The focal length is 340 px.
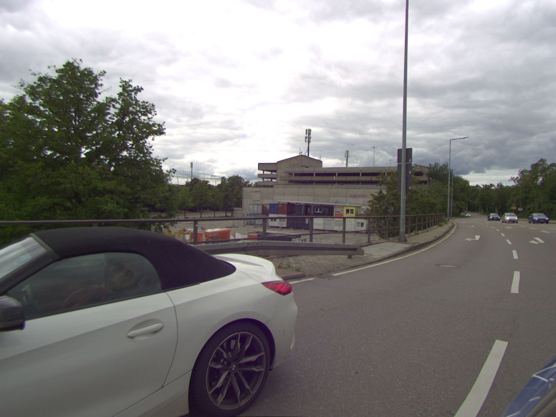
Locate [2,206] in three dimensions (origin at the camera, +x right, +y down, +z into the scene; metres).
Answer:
(-12.30, -0.07, 15.01)

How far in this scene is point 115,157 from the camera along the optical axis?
18.1 metres

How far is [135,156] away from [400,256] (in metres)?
13.9

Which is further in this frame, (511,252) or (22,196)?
(22,196)

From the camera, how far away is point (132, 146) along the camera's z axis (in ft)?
62.2

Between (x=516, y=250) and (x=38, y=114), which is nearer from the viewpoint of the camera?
(x=516, y=250)

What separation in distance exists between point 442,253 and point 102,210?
1298 centimetres

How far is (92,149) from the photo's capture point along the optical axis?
17.1 meters

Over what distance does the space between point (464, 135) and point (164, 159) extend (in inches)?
1695

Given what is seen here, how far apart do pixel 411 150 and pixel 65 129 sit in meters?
15.7

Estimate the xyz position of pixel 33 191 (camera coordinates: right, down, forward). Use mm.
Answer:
(-10619, -684, 14620)

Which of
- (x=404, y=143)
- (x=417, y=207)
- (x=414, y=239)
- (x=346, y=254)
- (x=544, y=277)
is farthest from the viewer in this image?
(x=417, y=207)

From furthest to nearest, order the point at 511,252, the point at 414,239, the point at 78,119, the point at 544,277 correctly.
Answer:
1. the point at 78,119
2. the point at 414,239
3. the point at 511,252
4. the point at 544,277

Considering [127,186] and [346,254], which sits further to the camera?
[127,186]

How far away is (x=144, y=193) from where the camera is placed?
16.5 metres

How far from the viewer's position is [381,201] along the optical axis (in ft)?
105

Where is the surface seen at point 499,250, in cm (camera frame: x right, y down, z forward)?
(850, 154, 1354)

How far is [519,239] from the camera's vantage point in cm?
1851

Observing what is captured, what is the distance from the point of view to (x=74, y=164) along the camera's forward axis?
551 inches

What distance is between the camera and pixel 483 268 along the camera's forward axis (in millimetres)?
9066

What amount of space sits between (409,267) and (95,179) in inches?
507

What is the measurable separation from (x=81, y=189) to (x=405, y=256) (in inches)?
519

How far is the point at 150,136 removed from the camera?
773 inches
